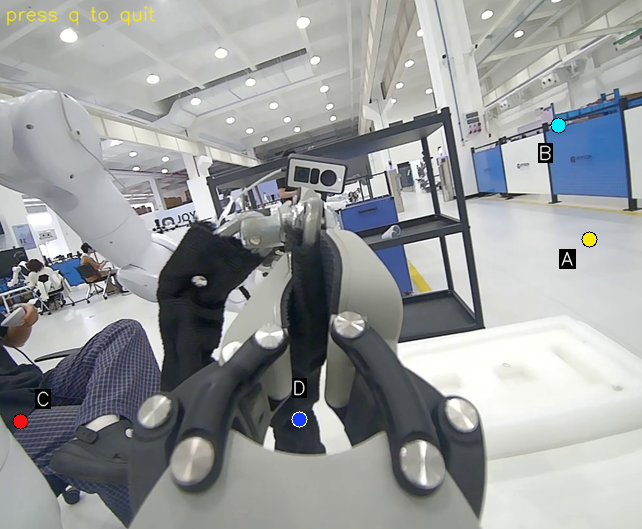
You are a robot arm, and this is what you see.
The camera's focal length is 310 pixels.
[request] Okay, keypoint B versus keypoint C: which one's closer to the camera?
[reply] Depth-wise, of keypoint B and keypoint C, the nearer is keypoint C.
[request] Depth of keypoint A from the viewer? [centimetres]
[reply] Keypoint A has a depth from the camera of 252 centimeters.
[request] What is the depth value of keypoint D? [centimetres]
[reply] Keypoint D appears at a camera distance of 14 centimeters.
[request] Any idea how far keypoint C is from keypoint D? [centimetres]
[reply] In the real scene, keypoint C and keypoint D are separated by 88 centimeters, point to point.
